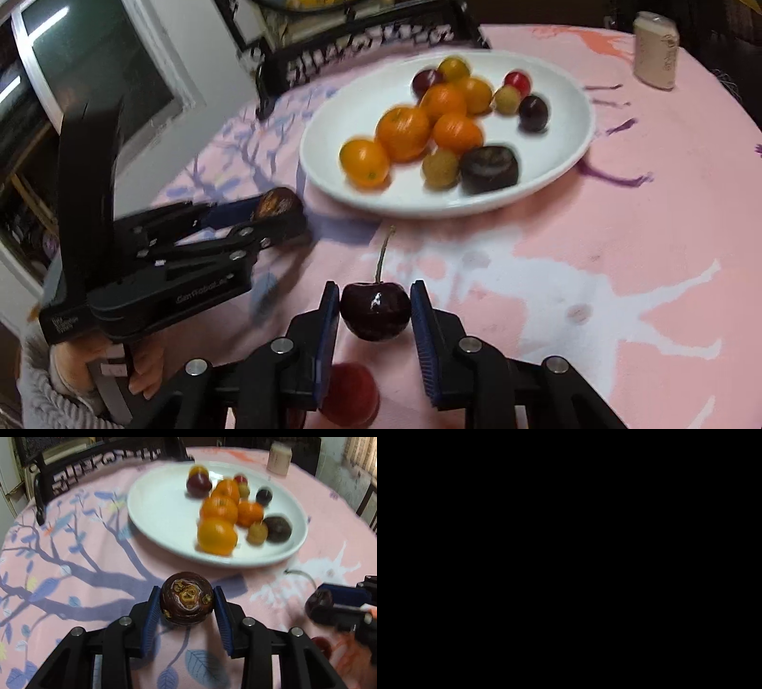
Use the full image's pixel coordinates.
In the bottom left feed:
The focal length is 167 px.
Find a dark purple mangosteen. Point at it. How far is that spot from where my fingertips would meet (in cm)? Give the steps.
Where the fingertips would meet: pixel (186, 590), depth ≈ 13.1 cm
Dark purple mangosteen: pixel (186, 598), depth ≈ 10.6 cm
Ahead = object depth − fingertip depth = 10.6 − 13.1 = -2.5 cm
Right of the fingertips ≈ 0.0 cm
Down from the fingertips ≈ -0.1 cm
Total distance = √(ahead² + right² + down²) = √((-2.5)² + 0.0² + (-0.1)²) = 2.5 cm
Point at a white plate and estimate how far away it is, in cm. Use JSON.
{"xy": [159, 506], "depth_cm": 23.3}
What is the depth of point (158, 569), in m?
0.169
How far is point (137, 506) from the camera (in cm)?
20.1
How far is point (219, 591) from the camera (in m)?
0.110
